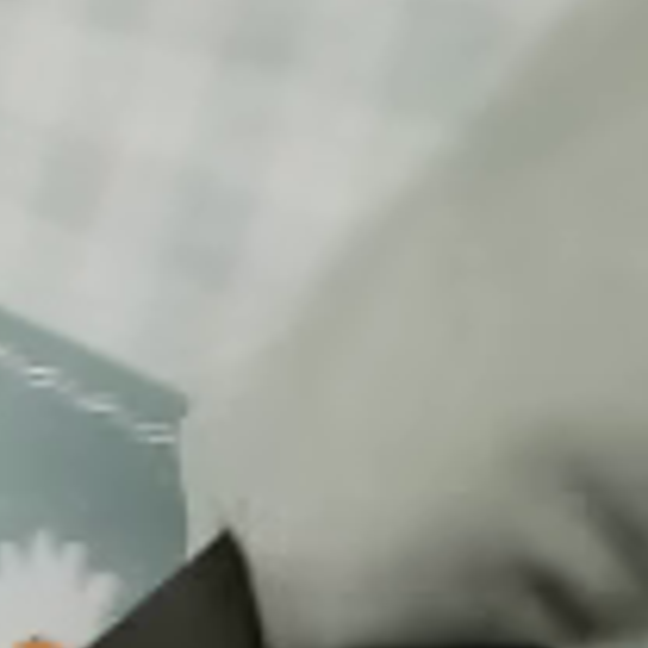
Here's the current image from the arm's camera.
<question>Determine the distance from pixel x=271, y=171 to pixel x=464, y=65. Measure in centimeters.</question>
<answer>8.8 cm.</answer>
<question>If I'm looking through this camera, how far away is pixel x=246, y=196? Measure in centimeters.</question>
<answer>51.9 cm.</answer>
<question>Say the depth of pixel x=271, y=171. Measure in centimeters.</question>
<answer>51.1 cm.</answer>
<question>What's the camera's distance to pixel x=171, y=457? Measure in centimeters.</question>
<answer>54.1 cm.</answer>
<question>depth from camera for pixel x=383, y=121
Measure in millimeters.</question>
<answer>479 mm.</answer>
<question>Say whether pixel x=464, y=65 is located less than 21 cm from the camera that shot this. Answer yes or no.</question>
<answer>No.</answer>
